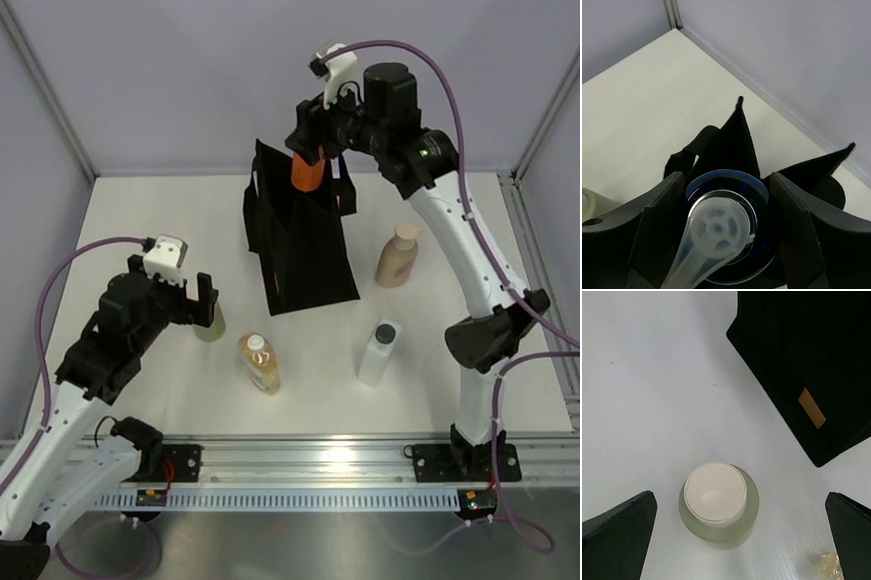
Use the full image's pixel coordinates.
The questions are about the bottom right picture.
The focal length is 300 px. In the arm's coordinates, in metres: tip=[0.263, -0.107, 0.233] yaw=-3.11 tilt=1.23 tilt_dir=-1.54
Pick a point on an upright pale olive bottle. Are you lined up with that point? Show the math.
Upright pale olive bottle: at (719, 503)
Spot straight below the gripper: (742, 530)
Offset right in the image ≈ -0.018 m
Offset up in the image ≈ 0.016 m
Image right, in the arm's axes = (cos(yaw), sin(yaw)) = (cos(-3.11), sin(-3.11)) = (-1.000, -0.032)
Image up, in the arm's axes = (-sin(yaw), cos(yaw)) = (0.032, -1.000)
Move = offset right × image right + offset up × image up = -0.018 × (-1.000, -0.032) + 0.016 × (0.032, -1.000) = (0.019, -0.015) m
New position = tip + move = (0.263, -0.107) + (0.019, -0.015) = (0.282, -0.122) m
Length of the move = √(0.019² + (-0.015)²) = 0.024 m
Lined up (within 0.02 m)? 0.024 ≥ 0.02, so no
